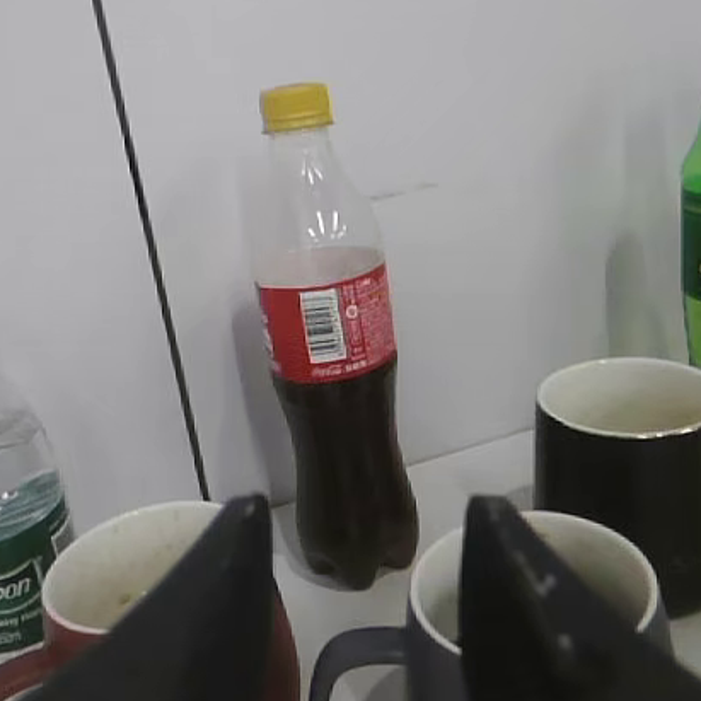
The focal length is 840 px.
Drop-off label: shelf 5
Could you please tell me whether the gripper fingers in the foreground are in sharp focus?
No, the gripper fingers look blurry.
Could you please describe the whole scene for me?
Several bottles and mugs stand on a white surface in front of a pale wall or panel. A bottle of dark drink is near the middle, with mugs in front of it and to its right, and other bottles are partly visible at the left and right edges. The dark, blurry fingers of a gripper reach in from the bottom.
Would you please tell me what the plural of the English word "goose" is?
The plural of "goose" is "geese".
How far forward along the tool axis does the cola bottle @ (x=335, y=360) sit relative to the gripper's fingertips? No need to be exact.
about 0.24 m
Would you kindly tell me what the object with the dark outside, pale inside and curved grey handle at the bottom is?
It is a mug.
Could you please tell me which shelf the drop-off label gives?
The label gives shelf 5.
